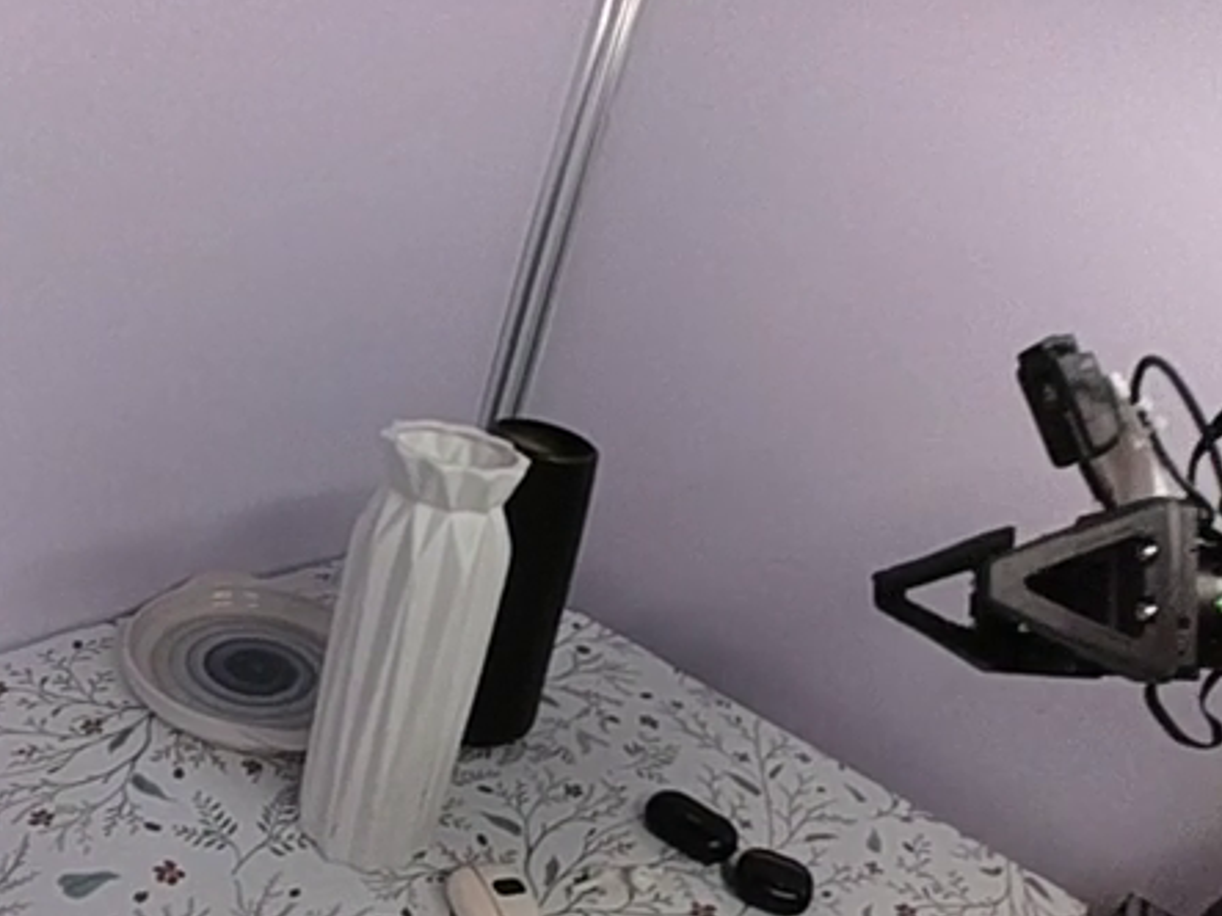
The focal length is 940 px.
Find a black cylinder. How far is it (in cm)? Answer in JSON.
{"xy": [547, 509], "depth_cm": 56.9}
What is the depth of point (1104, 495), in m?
0.336
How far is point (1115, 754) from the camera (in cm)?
66.1
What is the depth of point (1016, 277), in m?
0.631
